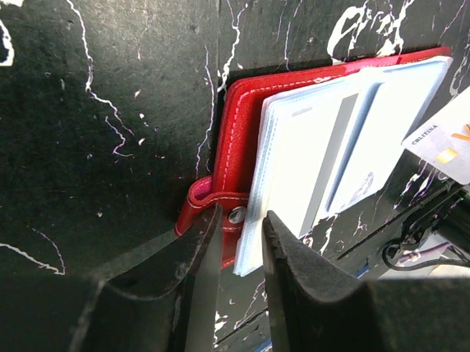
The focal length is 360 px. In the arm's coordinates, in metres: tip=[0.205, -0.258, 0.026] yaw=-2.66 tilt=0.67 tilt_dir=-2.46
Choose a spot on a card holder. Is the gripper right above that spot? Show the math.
Card holder: pixel (221, 188)
Where the gripper would land: (238, 210)
Gap right in the picture ~ -0.005 m
Gap up in the picture ~ 0.013 m
Picture right, in the arm's axes = (cos(yaw), sin(yaw)) = (cos(-2.66), sin(-2.66)) = (-0.886, -0.463)
Picture up, in the arm's axes = (-sin(yaw), cos(yaw)) = (0.463, -0.886)
Move = gap right * picture right + gap up * picture up = -0.005 * (-0.886, -0.463) + 0.013 * (0.463, -0.886) = (0.010, -0.009) m
New position = tip + move = (0.205, -0.258) + (0.010, -0.009) = (0.215, -0.267) m
Length of the move = sqrt(0.010**2 + (-0.009)**2) = 0.013 m
Lined up (within 0.02 m)? 0.013 < 0.02, so yes
